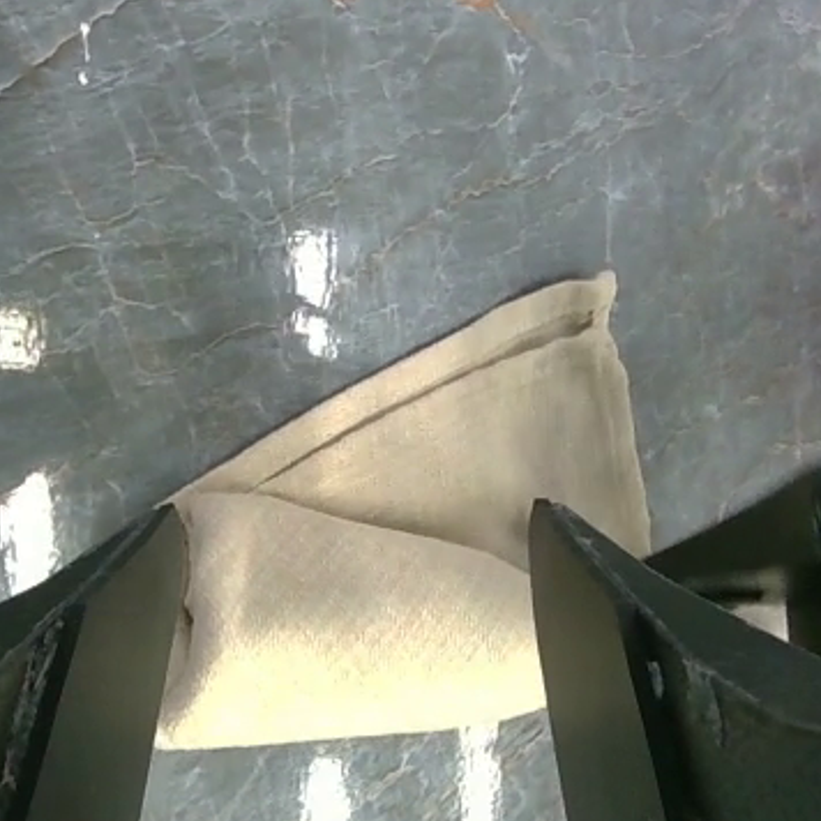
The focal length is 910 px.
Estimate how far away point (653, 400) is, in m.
0.329
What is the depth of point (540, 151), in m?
0.270
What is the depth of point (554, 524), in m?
0.131
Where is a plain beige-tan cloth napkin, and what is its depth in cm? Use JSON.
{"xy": [358, 591], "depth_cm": 20.4}
